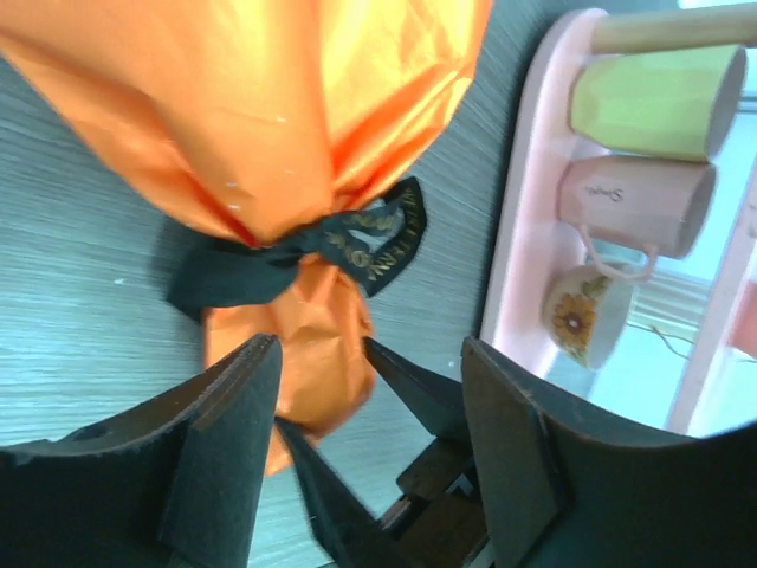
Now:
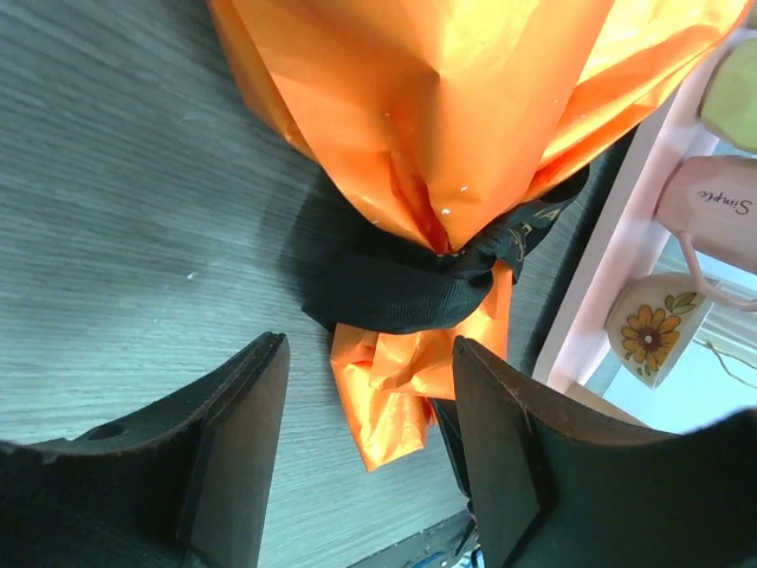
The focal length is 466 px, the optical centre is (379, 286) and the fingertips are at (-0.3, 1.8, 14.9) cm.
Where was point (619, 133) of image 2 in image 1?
[419, 149]
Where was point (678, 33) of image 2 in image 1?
[425, 71]
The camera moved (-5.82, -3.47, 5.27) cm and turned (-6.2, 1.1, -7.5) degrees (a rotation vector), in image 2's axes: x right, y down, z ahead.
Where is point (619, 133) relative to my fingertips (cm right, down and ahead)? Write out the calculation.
Same point in image 1: (419, 149)
Lens distortion: small
With the camera's turn undone = (419, 149) rotated by (6.2, -1.1, 7.5) degrees = (433, 99)
Disparity in x = 433 - 619 = -186 px
Pixels from centre = 433 - 379 = 54 px
Depth = (focal length * move right - pixels from centre * move ahead) / disparity = (466 * (-5.82) - 54 * 5.27) / (-186) = (-2712.12 - 284.58) / (-186) = -2996.7 / (-186) = 16.1 cm
Right of the camera: about 8.4 cm
Down from the camera: about -5.4 cm
From the fingertips = (right, down, depth) - fingertips = (8.4, -5.4, 16.1) - (-0.3, 1.8, 14.9) = (8.7, -7.2, 1.2) cm
Between the fingers? no
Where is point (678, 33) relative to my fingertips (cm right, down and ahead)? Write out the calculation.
Same point in image 1: (425, 71)
Lens distortion: small
With the camera's turn undone = (425, 71) rotated by (6.2, -1.1, 7.5) degrees = (451, 15)
Disparity in x = 451 - 678 = -227 px
Pixels from centre = 451 - 379 = 72 px
Depth = (focal length * move right - pixels from centre * move ahead) / disparity = (466 * (-5.82) - 72 * 5.27) / (-227) = (-2712.12 - 379.44) / (-227) = -3091.56 / (-227) = 13.6 cm
Right of the camera = (x - centre x) * depth / focal length = (678 - 379) * 13.6 / 466 = 8.7 cm
Down from the camera = (y - centre y) * depth / focal length = (33 - 286) * 13.6 / 466 = -7.4 cm
From the fingertips = (right, down, depth) - fingertips = (8.7, -7.4, 13.6) - (-0.3, 1.8, 14.9) = (9.0, -9.2, -1.3) cm
Between the fingers? no
